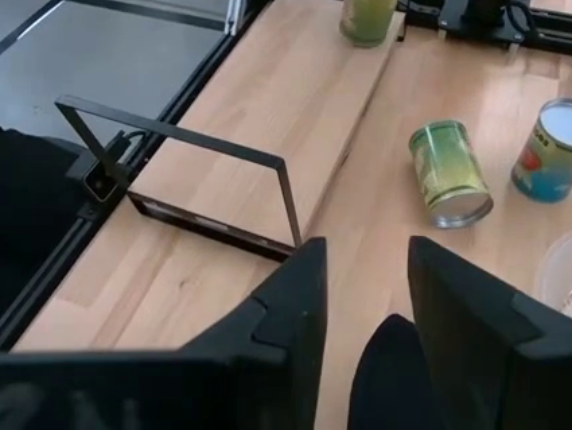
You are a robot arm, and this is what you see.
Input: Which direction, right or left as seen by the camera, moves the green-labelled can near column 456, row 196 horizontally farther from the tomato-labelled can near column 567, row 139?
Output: Left.
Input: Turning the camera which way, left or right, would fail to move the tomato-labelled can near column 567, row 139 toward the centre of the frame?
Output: Left.
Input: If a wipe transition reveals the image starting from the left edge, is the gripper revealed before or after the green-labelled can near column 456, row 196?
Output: Before.
